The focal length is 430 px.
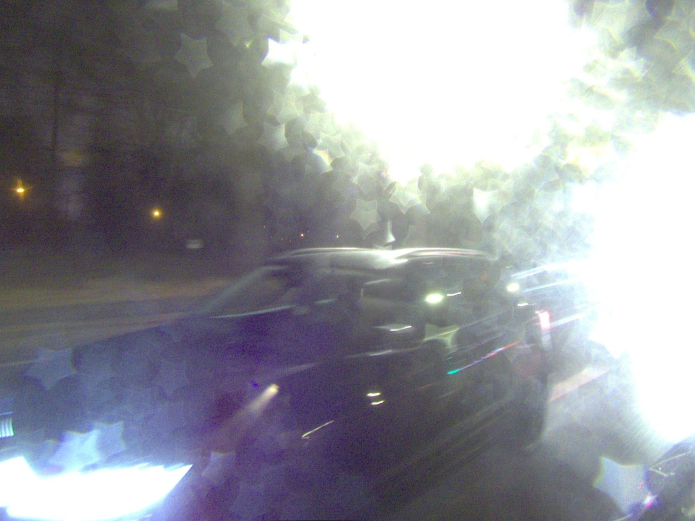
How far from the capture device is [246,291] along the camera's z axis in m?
3.15

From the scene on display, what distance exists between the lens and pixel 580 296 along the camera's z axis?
15.7 meters

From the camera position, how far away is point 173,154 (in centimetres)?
1069

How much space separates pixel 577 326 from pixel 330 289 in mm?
7694

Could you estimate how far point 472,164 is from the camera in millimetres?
15453

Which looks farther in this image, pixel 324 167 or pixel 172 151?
pixel 324 167

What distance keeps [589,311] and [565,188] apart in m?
17.1

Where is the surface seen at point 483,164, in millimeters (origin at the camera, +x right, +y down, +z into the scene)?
(4773, -3286, 15641)

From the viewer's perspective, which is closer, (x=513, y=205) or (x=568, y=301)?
(x=568, y=301)

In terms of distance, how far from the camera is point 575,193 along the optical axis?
89.0 ft

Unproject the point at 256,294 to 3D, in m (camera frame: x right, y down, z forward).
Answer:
(-0.71, 0.25, 3.26)

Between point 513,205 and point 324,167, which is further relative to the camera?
point 324,167

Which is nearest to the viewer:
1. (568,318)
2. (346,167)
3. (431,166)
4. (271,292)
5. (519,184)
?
(271,292)

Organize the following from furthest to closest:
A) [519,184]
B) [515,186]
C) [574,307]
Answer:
[519,184]
[515,186]
[574,307]

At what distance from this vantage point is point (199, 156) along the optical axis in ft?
33.5

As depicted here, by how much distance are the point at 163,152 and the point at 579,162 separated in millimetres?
24255

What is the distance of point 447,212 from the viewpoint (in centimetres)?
3184

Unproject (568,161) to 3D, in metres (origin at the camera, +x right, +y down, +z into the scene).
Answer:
(12.89, -5.60, 26.28)

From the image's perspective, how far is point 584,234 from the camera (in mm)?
56540

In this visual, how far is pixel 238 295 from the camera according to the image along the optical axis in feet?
10.6

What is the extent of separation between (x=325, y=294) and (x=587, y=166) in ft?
84.7

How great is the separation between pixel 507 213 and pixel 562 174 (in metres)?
7.88

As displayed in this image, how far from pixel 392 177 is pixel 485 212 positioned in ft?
46.1
